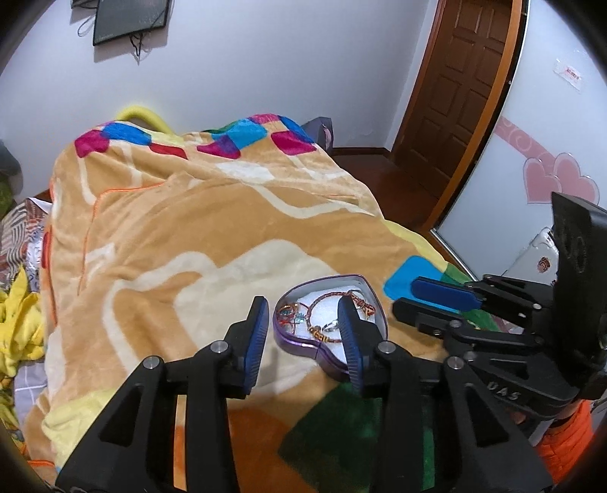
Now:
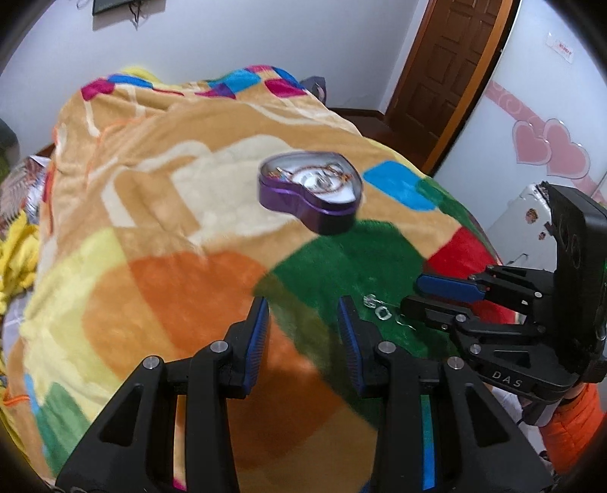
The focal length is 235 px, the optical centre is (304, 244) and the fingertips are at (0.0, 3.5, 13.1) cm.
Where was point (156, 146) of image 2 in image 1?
[154, 255]
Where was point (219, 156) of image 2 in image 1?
[226, 272]
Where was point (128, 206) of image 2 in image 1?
[133, 345]
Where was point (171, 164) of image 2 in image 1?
[173, 282]
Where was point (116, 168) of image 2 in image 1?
[113, 283]
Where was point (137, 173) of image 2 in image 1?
[137, 295]
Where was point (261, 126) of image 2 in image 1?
[271, 225]
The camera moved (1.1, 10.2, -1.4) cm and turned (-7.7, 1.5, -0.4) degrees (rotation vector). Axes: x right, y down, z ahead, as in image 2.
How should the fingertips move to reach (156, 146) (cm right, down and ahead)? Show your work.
Match in image 1: (154, 255)
Lens distortion: too large to triangulate
Depth by eye ≈ 23.1 cm
Right of the camera ≈ -18.5 cm
Down from the camera ≈ -12.3 cm
From the fingertips = (right, down, depth) − fingertips = (-18.5, -12.3, 23.1) − (0.0, 3.5, 13.1) = (-18.5, -15.8, 10.0) cm
Is that point where the fingertips would close? no
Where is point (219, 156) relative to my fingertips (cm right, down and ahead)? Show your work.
Match in image 1: (226, 272)
Lens distortion: too large to triangulate
Depth by eye ≈ 25.2 cm
Right of the camera ≈ -10.1 cm
Down from the camera ≈ -10.6 cm
From the fingertips = (right, down, depth) − fingertips = (-10.1, -10.6, 25.2) − (0.0, 3.5, 13.1) = (-10.1, -14.1, 12.1) cm
Is that point where the fingertips would close? no
